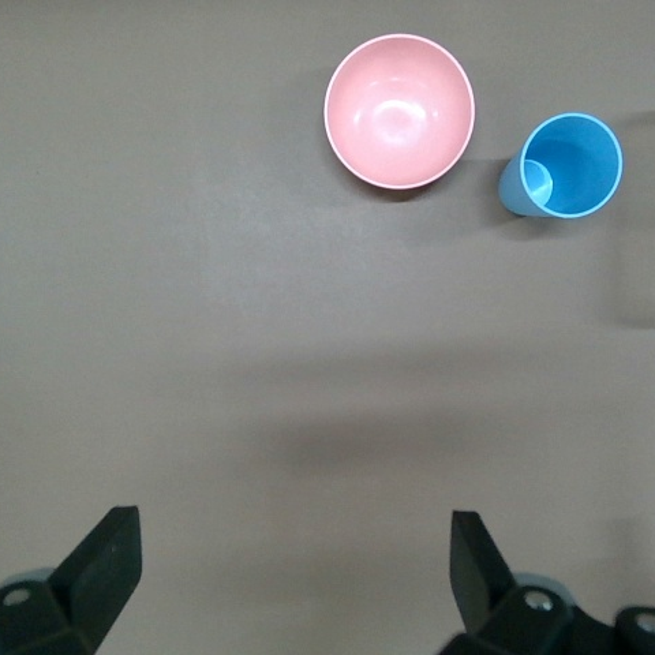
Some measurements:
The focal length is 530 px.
Operator: Could you work out how far sideways the hand must move to line up with the bowl at (400, 112)?
A) 7.7 cm to the left
B) 7.7 cm to the right
Robot: B
Operator: How far is the bowl at (400, 112) displaced vertically from the end effector's aim, in the end effector frame?
A) 22.7 cm down
B) 22.7 cm up
Robot: B
Operator: Still short of the bowl at (400, 112) after the jaws advance 80 cm straight ahead?
A) No
B) Yes
Robot: A
